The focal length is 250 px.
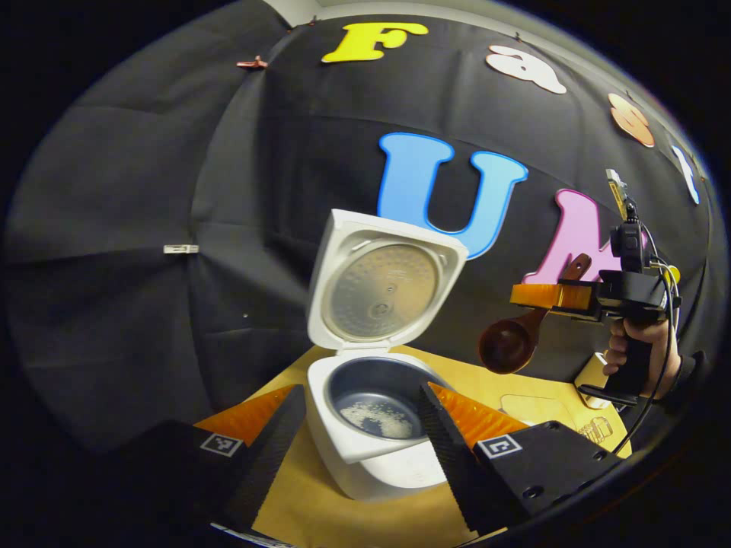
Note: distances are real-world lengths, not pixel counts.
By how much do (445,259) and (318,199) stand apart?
374 mm

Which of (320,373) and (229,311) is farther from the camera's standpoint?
(229,311)

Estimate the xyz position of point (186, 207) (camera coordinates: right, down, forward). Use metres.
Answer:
(-0.465, -0.202, 0.490)

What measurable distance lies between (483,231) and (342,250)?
1.178ft

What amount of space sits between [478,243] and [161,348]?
0.874 m

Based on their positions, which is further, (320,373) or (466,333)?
(466,333)

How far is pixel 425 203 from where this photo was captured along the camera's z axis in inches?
20.17

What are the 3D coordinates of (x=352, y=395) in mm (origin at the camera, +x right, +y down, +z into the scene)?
(-23, 259, 407)

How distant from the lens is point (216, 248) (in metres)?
0.587

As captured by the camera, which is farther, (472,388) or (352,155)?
(472,388)

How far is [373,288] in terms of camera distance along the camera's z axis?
36.0 cm

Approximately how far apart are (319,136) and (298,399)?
62.3cm

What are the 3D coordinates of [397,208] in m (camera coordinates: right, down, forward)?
(0.074, -0.171, 0.535)

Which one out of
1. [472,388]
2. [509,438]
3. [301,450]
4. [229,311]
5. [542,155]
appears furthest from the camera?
[229,311]

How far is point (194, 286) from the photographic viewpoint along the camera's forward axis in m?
0.563

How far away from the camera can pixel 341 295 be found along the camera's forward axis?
34.4 centimetres

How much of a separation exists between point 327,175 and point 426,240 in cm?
35.9

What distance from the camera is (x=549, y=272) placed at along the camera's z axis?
471 mm

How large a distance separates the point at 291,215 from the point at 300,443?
609 millimetres

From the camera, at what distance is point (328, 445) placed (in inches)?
9.08

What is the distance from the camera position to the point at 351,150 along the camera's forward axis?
511 mm

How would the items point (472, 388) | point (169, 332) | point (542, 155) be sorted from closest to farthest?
point (542, 155) < point (169, 332) < point (472, 388)

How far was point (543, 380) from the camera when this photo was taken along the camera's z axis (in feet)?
2.001
